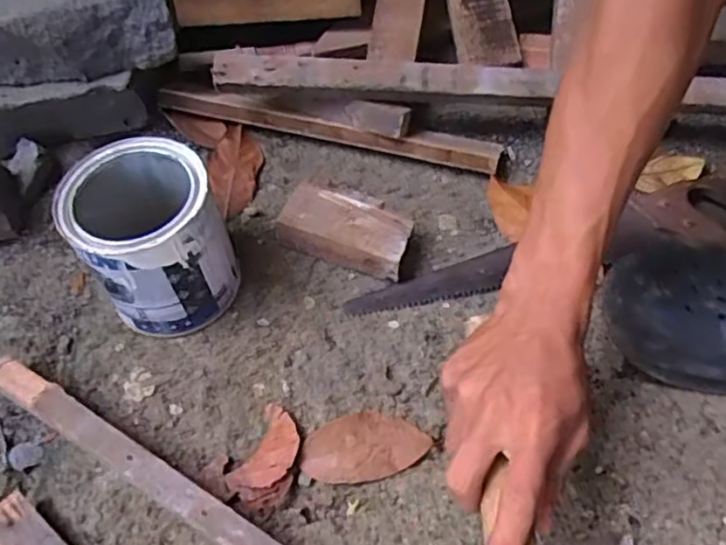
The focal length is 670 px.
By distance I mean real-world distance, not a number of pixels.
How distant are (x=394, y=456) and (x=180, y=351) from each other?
0.196 metres

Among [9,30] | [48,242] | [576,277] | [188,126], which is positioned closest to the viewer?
[576,277]

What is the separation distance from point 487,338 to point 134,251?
0.822ft

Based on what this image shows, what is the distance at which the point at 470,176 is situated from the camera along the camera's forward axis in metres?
0.661

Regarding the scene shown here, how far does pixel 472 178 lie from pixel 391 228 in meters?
0.120

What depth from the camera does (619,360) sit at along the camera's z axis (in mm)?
553

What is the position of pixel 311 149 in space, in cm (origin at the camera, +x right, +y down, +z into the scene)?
(-5.1, -12.8, 68.3)

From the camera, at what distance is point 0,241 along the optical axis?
0.620 meters

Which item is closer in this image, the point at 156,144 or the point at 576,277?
the point at 576,277

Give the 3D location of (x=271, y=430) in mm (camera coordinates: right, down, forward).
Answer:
(-70, 121, 533)

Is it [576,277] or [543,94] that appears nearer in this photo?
[576,277]

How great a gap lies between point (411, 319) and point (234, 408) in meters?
0.164

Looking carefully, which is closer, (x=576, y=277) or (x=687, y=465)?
(x=576, y=277)

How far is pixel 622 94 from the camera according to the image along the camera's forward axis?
0.370 meters

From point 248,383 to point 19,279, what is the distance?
234mm

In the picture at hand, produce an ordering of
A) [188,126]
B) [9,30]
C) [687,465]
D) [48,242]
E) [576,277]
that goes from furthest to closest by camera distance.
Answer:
1. [188,126]
2. [48,242]
3. [9,30]
4. [687,465]
5. [576,277]

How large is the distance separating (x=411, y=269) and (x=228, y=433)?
0.212 meters

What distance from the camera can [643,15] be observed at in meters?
0.354

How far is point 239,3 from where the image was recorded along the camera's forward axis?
702 mm

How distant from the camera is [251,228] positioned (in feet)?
2.075

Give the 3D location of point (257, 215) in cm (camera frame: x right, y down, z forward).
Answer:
(-9.9, -5.6, 63.8)

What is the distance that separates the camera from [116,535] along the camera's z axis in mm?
496

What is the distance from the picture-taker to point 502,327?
408 millimetres
